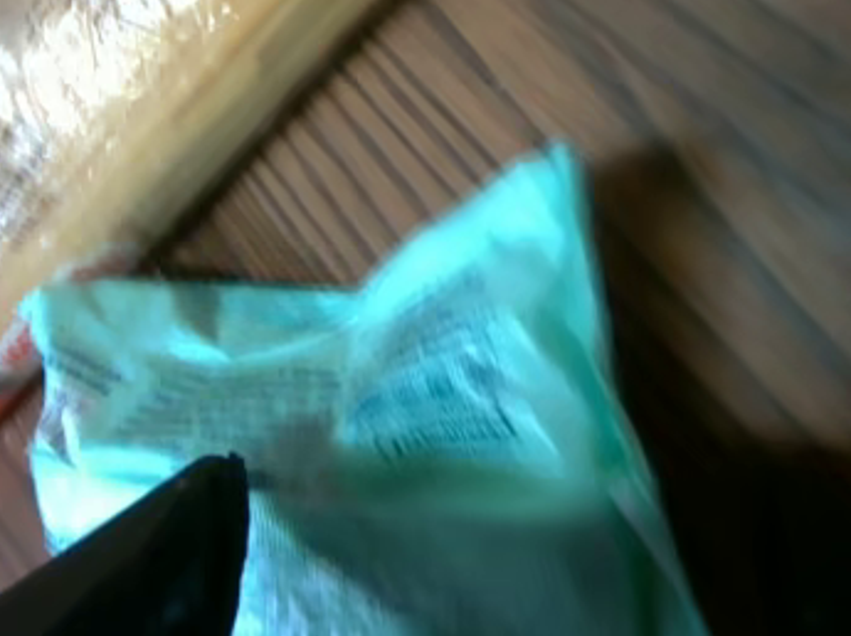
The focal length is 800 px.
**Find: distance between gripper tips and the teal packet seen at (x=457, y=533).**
0.011 m

